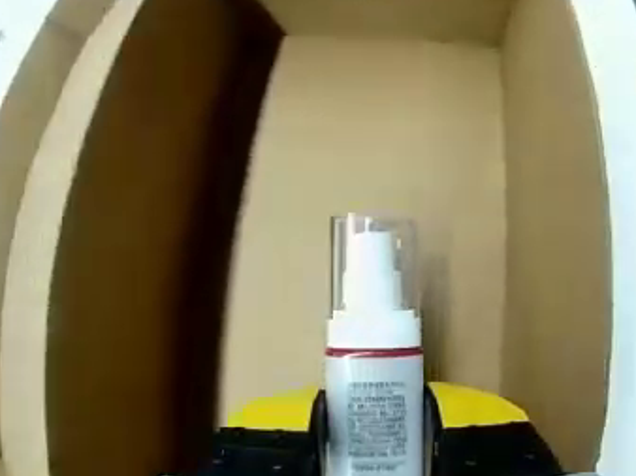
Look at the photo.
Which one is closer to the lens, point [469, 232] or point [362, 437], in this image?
Point [362, 437] is closest.

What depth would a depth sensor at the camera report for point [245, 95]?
The depth is 0.203m.

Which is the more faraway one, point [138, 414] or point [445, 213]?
Point [445, 213], it's more distant.

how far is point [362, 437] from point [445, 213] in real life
Somewhere around 0.113m.

